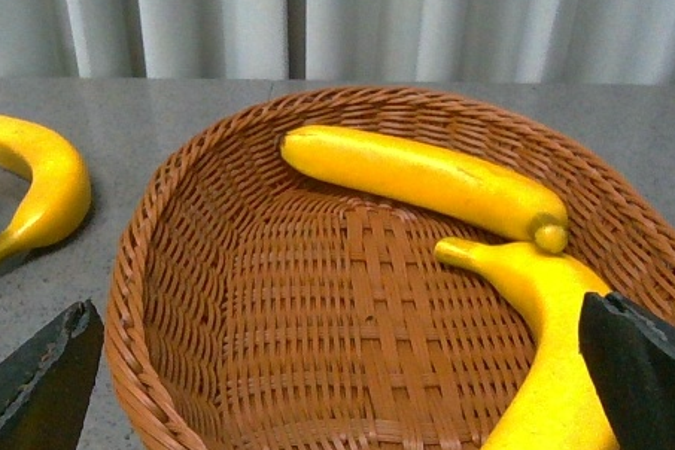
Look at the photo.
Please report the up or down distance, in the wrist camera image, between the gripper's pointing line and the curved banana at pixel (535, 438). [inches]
4 inches down

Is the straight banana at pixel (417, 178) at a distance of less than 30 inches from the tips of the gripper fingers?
yep

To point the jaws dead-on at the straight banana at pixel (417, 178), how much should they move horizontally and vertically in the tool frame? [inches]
3 inches right / 5 inches down

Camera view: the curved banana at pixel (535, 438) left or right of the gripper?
right

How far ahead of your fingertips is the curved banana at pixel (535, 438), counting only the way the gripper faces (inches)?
roughly 2 inches

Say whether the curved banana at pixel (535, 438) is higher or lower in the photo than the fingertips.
lower

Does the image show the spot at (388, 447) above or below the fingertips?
below

